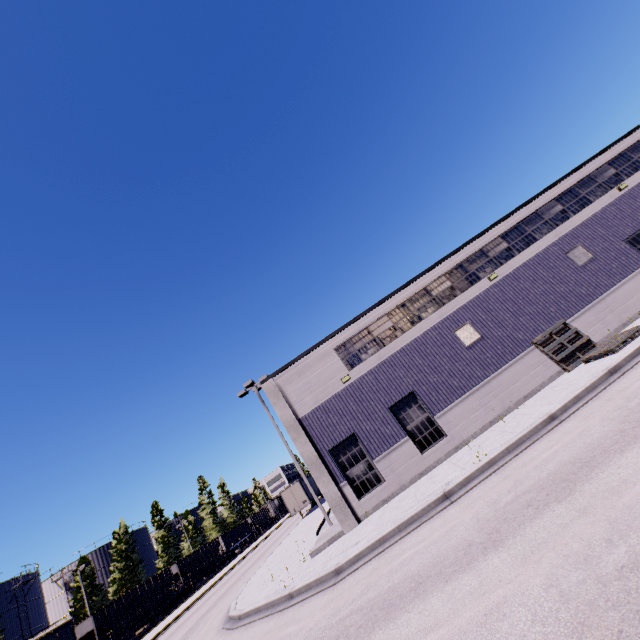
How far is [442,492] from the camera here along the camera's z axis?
1003 cm

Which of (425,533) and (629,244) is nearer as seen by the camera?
(425,533)

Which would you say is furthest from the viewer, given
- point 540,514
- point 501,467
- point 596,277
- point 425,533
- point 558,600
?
point 596,277

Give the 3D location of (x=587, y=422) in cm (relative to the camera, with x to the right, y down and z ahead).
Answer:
(709, 272, 848)

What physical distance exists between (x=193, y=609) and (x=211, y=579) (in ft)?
61.3

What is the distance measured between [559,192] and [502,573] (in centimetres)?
2018

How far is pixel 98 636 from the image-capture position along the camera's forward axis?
93.0ft

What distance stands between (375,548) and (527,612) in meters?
6.97

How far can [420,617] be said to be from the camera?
5426 millimetres

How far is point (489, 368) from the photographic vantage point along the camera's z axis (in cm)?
1538

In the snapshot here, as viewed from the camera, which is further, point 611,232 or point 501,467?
point 611,232

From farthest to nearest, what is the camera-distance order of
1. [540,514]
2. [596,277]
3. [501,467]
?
[596,277] > [501,467] > [540,514]

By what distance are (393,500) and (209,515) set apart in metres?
77.7

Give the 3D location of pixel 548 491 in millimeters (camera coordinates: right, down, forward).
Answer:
(4641, 3484, 6500)

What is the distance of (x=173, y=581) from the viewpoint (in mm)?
40688

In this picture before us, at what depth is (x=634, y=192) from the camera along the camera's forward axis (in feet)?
57.0

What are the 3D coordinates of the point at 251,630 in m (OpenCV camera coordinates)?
(-2.38, 10.77, 11.10)

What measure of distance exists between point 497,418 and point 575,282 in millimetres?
8159

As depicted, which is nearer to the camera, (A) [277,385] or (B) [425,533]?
(B) [425,533]

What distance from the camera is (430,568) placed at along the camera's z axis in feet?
22.2

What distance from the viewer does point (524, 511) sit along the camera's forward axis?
21.0 feet

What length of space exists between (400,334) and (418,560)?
10.6m

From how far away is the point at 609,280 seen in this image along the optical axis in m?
16.0
